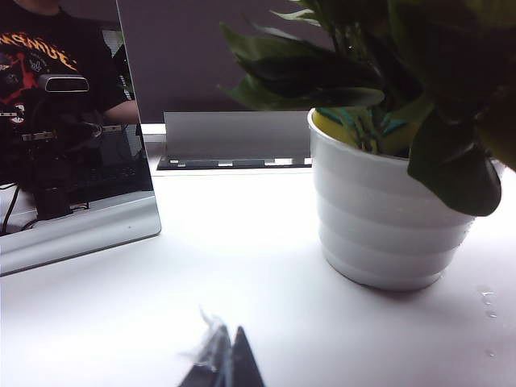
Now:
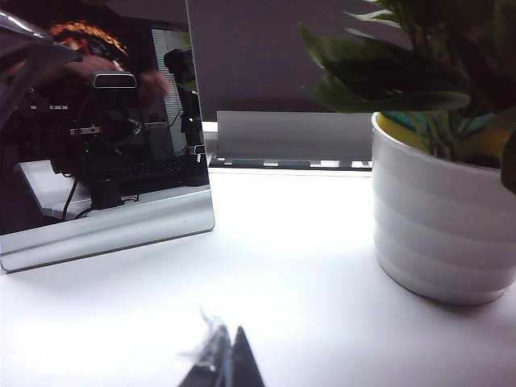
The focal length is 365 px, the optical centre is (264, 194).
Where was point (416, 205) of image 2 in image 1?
[351, 198]
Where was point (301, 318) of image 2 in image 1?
[248, 316]
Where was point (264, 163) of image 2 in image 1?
[219, 163]
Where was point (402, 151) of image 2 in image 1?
[334, 146]
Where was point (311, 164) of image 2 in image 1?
[265, 163]
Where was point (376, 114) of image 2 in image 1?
[313, 112]
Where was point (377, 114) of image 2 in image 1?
[313, 112]
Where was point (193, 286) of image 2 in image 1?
[138, 293]
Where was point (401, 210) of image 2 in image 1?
[338, 204]
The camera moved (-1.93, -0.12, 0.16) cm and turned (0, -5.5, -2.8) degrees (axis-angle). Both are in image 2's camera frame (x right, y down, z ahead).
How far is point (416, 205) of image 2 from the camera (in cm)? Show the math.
In image 1: (351, 198)
Lens distortion: small
Without the rotation = (351, 198) rotated by (0, 5.5, 2.8) degrees = (389, 203)
Shift in x = 389 − 416 = -27 px
Pixels from centre = 389 − 264 = 125 px
Depth = (focal length × move right − pixels from centre × move ahead) / shift = (365 × (-1.93) − 125 × 0.16) / (-27) = (-704.45 − 20) / (-27) = -724.45 / (-27) = 26.8 cm
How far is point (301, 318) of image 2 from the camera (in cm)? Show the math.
In image 1: (248, 316)
Lens distortion: small
Without the rotation = (248, 316) rotated by (0, 5.5, 2.8) degrees = (277, 316)
Shift in x = 277 − 301 = -24 px
Pixels from centre = 277 − 264 = 13 px
Depth = (focal length × move right − pixels from centre × move ahead) / shift = (365 × (-1.93) − 13 × 0.16) / (-24) = (-704.45 − 2.08) / (-24) = -706.53 / (-24) = 29.4 cm
